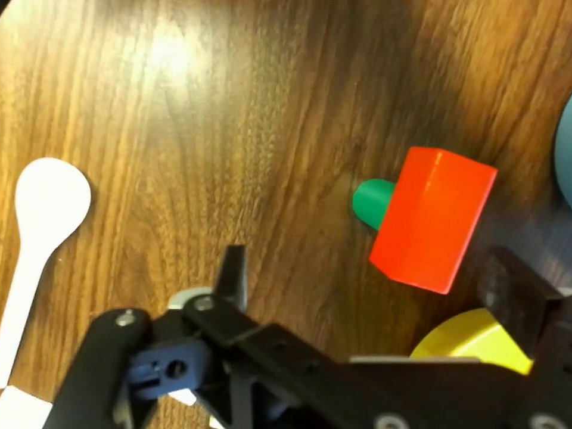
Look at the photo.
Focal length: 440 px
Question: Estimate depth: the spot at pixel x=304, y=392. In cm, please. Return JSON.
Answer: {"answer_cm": 8}

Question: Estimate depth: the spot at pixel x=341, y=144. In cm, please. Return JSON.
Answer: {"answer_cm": 27}

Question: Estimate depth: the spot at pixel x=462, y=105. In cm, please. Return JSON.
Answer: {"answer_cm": 27}

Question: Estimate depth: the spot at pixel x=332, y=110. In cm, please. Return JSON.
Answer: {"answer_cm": 26}

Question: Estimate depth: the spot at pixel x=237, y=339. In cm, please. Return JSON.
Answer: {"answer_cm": 9}

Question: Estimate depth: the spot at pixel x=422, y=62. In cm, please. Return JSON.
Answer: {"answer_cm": 26}

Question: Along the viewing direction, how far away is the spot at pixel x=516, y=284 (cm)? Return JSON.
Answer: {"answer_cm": 14}

